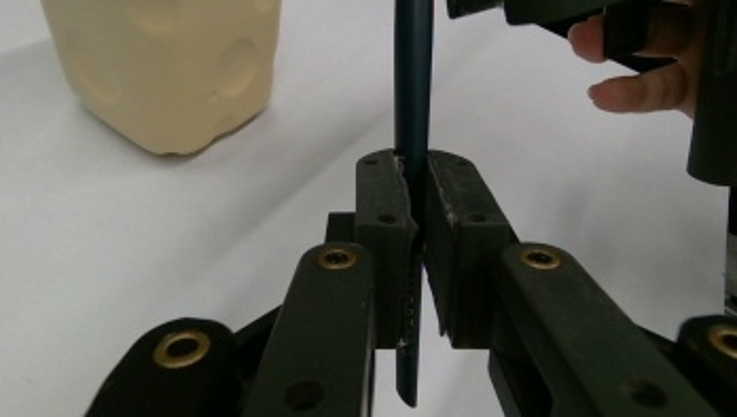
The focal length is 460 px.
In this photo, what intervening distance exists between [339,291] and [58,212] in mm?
186

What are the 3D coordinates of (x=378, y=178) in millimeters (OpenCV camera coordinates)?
(2, -6, 88)

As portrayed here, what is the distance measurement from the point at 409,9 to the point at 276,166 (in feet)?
0.554

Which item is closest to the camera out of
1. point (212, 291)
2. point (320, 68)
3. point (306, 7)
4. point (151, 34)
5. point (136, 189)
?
point (151, 34)

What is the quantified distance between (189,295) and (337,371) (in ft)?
0.503

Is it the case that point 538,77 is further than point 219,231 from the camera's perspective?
Yes

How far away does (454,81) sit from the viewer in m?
0.334

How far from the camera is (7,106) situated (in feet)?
0.754

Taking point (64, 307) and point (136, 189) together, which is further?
point (136, 189)

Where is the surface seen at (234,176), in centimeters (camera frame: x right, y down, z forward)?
(-6.7, -1.6, 23.3)

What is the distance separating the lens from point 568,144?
0.315 meters

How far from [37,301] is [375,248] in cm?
16.1

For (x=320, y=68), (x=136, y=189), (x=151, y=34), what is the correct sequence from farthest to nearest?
(x=320, y=68), (x=136, y=189), (x=151, y=34)

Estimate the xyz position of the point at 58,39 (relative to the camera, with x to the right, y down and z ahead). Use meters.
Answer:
(-0.136, -0.075, 0.202)

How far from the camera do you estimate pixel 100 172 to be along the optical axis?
21.7 centimetres

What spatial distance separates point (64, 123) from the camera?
0.231 m

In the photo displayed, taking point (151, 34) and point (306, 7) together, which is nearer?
point (151, 34)

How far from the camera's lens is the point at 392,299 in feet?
0.266

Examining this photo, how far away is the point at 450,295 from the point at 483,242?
0.012 metres

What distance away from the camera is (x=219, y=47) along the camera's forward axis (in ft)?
0.639

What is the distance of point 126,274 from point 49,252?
0.102 feet

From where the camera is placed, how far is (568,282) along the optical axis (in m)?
0.065

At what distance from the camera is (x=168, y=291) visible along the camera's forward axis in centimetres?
18.8
